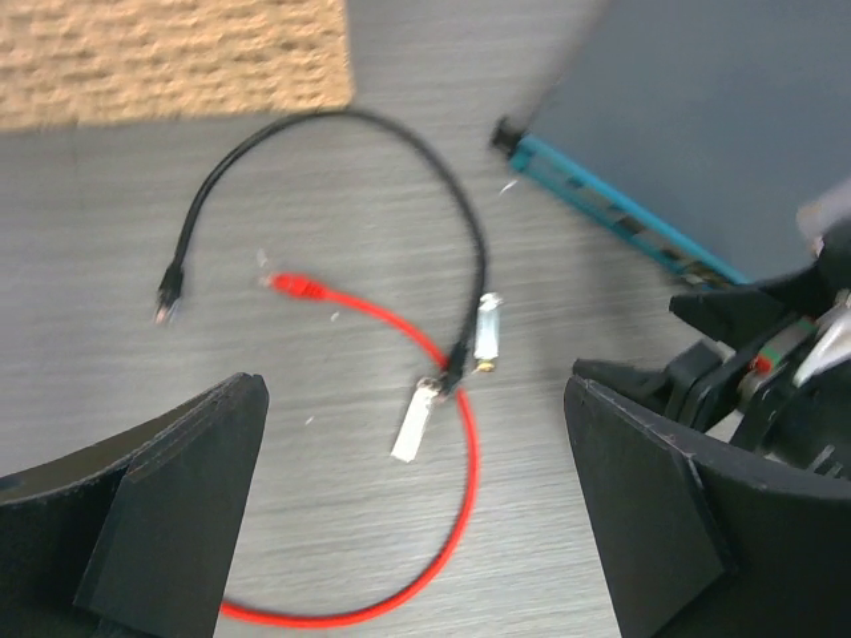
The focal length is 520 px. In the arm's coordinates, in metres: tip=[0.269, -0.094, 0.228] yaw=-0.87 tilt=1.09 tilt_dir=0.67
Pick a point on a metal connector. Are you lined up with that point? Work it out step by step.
Metal connector: at (486, 351)
Going straight down, the gripper lands at: (398, 414)
Error right in the image ≈ 0.059 m
Error up in the image ≈ 0.042 m
Image right, in the arm's axes = (cos(yaw), sin(yaw)) = (cos(-0.87), sin(-0.87)) = (0.645, -0.764)
Image up, in the arm's axes = (-sin(yaw), cos(yaw)) = (0.764, 0.645)
Move = error right × image right + error up × image up = 0.059 × (0.645, -0.764) + 0.042 × (0.764, 0.645) = (0.070, -0.018) m
Goal = tip + move = (0.269, -0.094) + (0.070, -0.018) = (0.339, -0.112) m
Length of the move = √(0.070² + (-0.018)²) = 0.072 m
Lined up (within 0.02 m)? 0.072 ≥ 0.02, so no
